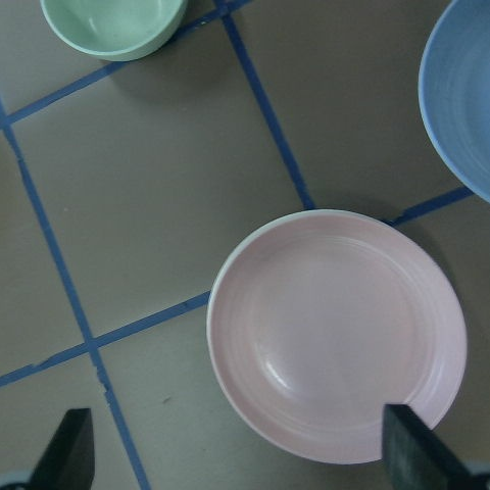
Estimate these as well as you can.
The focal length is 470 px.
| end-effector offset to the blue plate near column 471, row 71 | right by 21.3 centimetres; up by 17.6 centimetres; forward by 25.5 centimetres |
